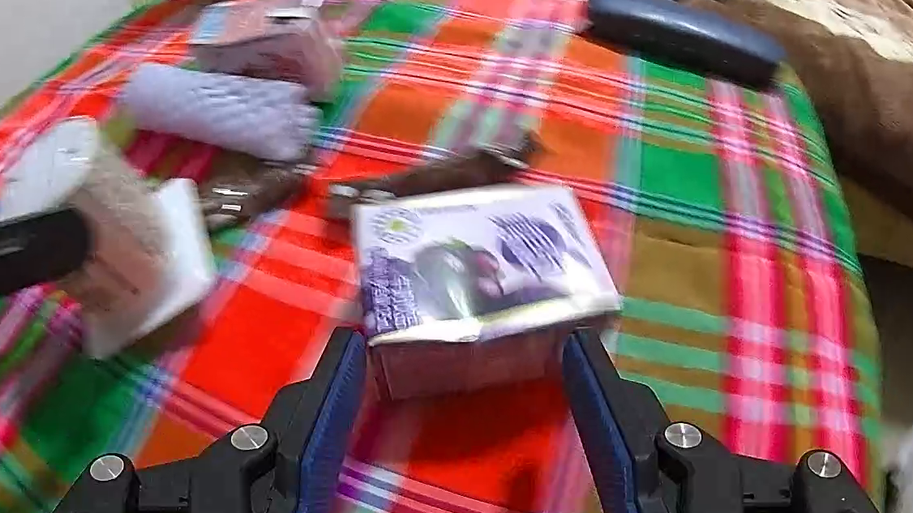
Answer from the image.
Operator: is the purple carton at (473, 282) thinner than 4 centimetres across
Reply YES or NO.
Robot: NO
